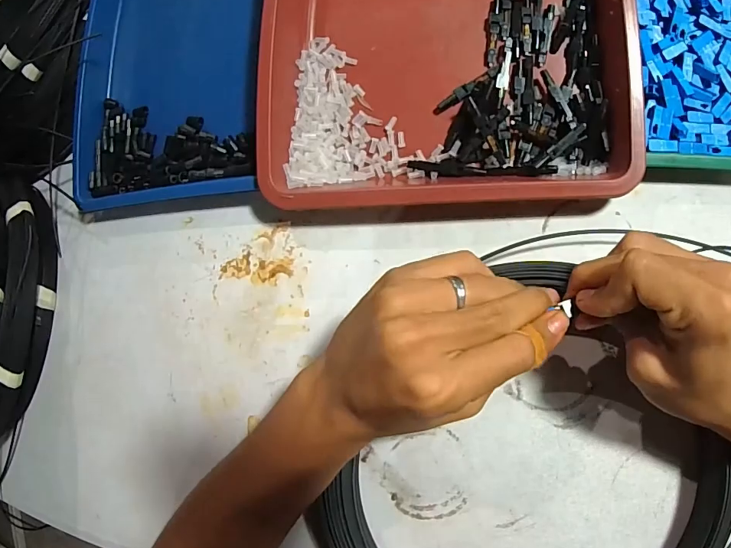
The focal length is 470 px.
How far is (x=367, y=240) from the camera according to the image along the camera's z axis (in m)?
0.341

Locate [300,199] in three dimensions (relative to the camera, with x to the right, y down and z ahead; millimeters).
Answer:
(-47, -51, 324)

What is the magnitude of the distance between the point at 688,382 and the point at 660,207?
0.175 meters

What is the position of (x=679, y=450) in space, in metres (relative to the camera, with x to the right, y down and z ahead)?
(0.200, 0.121, 0.245)

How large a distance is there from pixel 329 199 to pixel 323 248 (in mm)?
40

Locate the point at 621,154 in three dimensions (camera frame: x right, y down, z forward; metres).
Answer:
(0.171, -0.083, 0.279)

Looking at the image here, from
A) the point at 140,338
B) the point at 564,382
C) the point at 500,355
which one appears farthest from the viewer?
the point at 140,338

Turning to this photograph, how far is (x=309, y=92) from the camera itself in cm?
34.4

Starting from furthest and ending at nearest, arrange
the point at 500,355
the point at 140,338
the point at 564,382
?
the point at 140,338, the point at 564,382, the point at 500,355

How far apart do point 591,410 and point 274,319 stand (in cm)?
23.0

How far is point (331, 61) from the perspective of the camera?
1.133 ft

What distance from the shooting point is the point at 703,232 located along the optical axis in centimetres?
28.0

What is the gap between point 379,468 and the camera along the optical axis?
0.966 ft

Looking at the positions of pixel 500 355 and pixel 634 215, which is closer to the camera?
pixel 500 355

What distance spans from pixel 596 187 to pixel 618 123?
1.99 inches

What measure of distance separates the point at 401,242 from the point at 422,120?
0.094 m

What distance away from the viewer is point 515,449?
0.909ft

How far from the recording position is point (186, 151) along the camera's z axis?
1.271 feet

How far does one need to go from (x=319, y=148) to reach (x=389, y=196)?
7.0 cm

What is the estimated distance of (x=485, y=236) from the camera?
321 mm

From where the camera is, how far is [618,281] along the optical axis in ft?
0.611

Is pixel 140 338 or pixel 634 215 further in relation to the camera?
pixel 140 338
